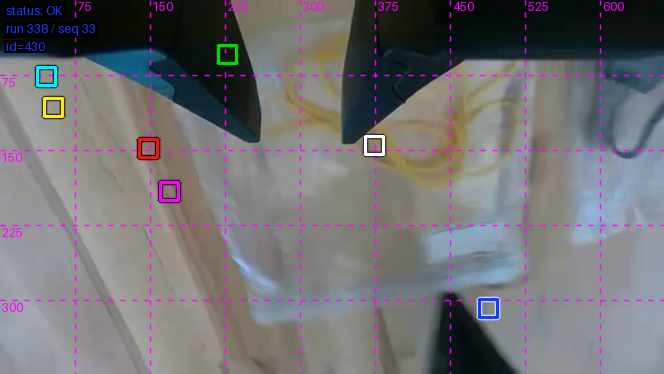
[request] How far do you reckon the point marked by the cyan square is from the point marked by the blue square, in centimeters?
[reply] 26.3
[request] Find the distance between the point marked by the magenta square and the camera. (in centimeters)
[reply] 16.6
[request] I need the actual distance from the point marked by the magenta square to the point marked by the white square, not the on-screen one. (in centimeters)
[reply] 10.4
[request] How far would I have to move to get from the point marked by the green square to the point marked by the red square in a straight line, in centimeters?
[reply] 9.9
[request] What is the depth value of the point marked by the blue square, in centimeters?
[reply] 21.1
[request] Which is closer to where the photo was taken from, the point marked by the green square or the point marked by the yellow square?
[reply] point marked by the green square
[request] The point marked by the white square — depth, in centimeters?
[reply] 16.3
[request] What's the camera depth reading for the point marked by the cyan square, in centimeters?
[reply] 14.2
